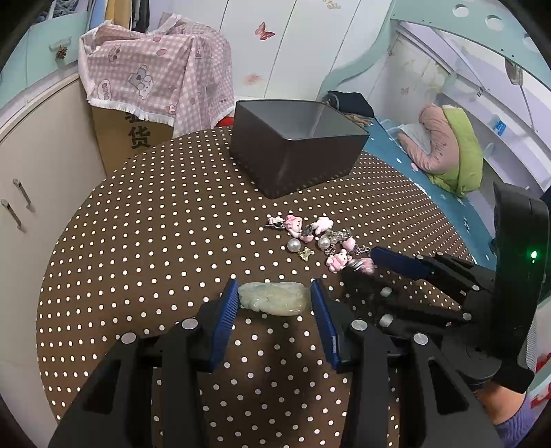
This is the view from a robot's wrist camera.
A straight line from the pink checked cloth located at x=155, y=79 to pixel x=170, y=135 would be 0.26 metres long.
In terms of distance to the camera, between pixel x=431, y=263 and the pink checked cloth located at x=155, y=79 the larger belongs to the pink checked cloth located at x=155, y=79.
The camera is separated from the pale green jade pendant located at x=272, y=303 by 0.11 metres.
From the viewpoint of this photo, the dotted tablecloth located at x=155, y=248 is 0.15 metres away.
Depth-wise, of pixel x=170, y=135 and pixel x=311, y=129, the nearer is pixel x=311, y=129.
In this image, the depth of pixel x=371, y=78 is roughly 1.21 metres.
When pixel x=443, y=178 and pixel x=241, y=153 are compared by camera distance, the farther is pixel x=443, y=178.
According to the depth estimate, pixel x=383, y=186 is 0.29 metres from the camera.
